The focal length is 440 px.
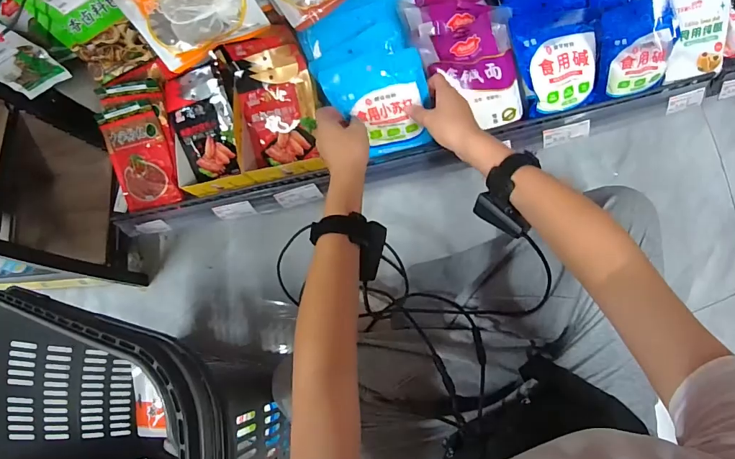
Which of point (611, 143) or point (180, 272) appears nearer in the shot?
point (611, 143)

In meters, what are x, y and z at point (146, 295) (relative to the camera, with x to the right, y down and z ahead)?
(-0.491, 0.166, 0.908)

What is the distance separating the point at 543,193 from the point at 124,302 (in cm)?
90.8

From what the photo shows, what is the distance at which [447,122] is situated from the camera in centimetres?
49.7

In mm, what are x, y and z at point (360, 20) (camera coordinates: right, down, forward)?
(-6, -315, 618)

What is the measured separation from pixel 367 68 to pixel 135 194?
53.2 centimetres

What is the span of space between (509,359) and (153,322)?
0.712m

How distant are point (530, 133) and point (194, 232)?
2.292ft

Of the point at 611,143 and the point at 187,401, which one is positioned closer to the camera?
the point at 187,401

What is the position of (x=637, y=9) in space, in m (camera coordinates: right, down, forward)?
(0.364, -0.260, 0.445)

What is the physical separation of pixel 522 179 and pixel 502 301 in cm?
21.1

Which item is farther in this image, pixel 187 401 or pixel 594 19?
pixel 594 19

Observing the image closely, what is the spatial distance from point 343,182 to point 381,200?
12.86 inches

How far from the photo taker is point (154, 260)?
92.3 cm

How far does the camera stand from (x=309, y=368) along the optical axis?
1.216 feet

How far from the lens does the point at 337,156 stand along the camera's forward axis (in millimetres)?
501

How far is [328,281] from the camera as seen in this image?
42.2 cm

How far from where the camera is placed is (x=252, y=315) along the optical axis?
2.730 feet

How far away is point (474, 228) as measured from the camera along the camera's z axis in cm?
76.7

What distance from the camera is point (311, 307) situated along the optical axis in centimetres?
41.0

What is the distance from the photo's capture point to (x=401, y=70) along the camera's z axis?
1.761 ft

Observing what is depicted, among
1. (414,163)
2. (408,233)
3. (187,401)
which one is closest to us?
(187,401)

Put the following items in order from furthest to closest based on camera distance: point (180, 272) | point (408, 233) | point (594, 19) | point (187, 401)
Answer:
1. point (180, 272)
2. point (408, 233)
3. point (594, 19)
4. point (187, 401)
